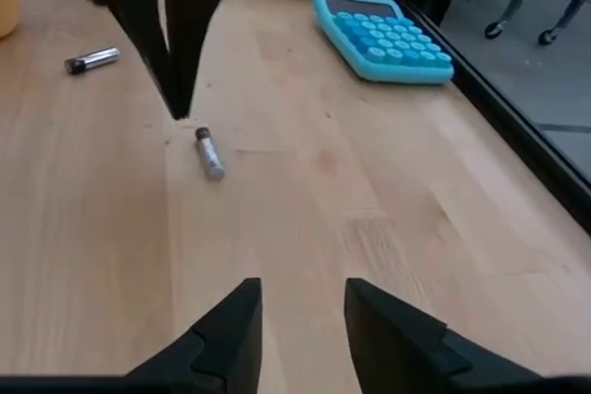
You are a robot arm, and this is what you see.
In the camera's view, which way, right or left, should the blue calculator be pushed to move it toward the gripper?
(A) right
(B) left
B
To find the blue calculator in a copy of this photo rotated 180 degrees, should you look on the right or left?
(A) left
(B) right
A
